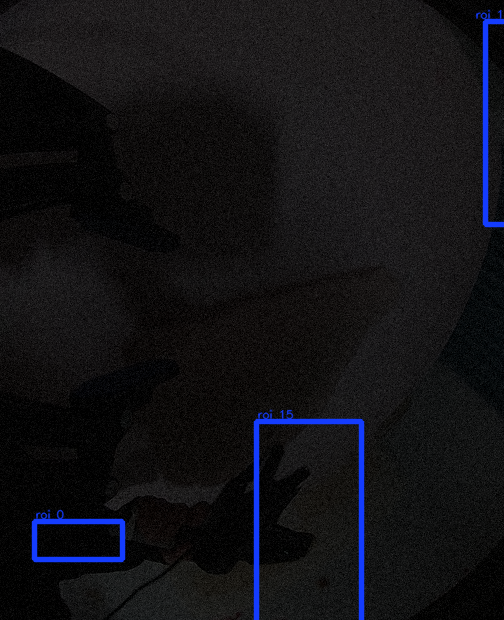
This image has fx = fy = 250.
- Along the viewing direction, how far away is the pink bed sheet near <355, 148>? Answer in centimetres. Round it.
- 17 cm
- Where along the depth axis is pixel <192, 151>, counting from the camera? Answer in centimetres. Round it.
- 12 cm
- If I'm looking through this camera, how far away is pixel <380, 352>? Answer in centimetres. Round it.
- 44 cm
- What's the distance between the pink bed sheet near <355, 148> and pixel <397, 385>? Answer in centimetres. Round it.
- 85 cm
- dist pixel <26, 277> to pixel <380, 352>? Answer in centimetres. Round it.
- 53 cm
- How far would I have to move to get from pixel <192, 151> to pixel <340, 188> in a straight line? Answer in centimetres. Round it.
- 13 cm
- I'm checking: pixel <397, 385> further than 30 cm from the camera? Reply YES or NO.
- YES
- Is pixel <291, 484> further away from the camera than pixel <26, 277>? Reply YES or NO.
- YES
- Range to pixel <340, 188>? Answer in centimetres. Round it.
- 19 cm
